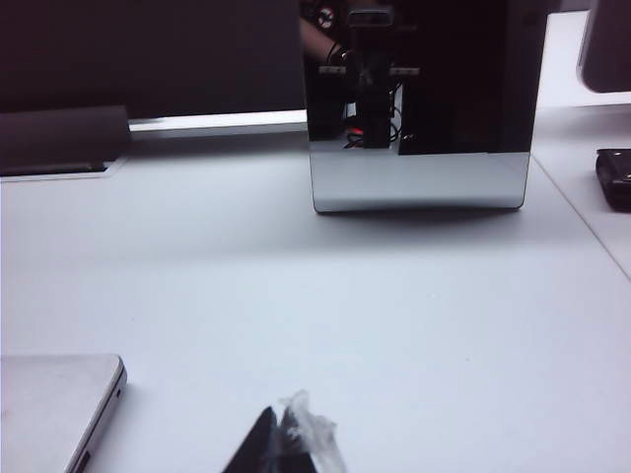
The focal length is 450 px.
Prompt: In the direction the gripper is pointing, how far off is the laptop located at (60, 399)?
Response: 4.1 inches.

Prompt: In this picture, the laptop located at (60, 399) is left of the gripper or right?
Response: Left.

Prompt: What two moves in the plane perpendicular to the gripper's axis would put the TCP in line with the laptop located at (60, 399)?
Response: 5.6 inches to the left, 5.2 inches down.

